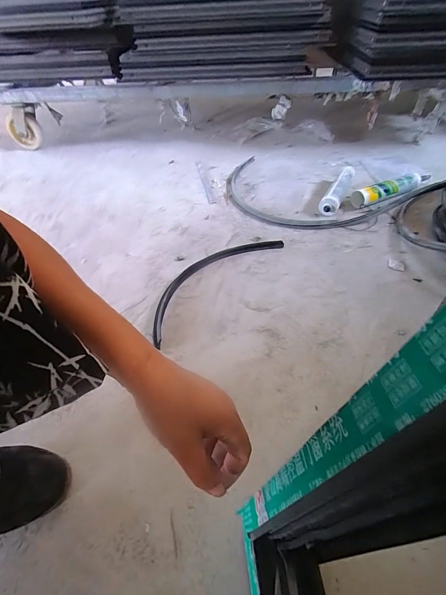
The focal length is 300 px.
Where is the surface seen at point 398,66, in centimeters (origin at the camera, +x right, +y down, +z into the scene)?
(53.0, -70.1, 90.0)

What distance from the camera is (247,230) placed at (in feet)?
2.563

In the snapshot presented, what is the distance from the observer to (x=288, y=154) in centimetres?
115.9

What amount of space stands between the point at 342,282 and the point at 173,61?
97.7 centimetres

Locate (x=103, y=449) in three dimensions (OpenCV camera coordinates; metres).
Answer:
(-0.165, 0.209, 0.410)

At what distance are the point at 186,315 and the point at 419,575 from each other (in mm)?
464

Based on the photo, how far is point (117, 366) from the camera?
9.21 inches

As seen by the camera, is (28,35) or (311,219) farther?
(28,35)

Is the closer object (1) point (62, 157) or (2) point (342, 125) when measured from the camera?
(1) point (62, 157)

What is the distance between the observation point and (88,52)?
111.6 centimetres

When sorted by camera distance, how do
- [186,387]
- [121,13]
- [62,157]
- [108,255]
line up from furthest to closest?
[62,157], [121,13], [108,255], [186,387]

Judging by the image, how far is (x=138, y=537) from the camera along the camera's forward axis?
0.345 metres

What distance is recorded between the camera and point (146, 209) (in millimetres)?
879

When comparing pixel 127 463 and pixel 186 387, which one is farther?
pixel 127 463

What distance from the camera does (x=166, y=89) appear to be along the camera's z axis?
3.484 ft

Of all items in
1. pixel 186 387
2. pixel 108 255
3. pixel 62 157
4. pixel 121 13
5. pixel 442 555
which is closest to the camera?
pixel 186 387

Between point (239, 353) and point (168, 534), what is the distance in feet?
0.861

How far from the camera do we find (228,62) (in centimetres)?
102.8

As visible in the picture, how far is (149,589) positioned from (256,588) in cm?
11.6

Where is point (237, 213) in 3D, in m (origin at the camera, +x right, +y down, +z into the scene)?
(0.041, -0.238, 0.846)

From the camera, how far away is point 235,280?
2.128 ft

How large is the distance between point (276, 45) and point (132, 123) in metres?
0.813

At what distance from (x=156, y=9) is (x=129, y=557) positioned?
54.31 inches
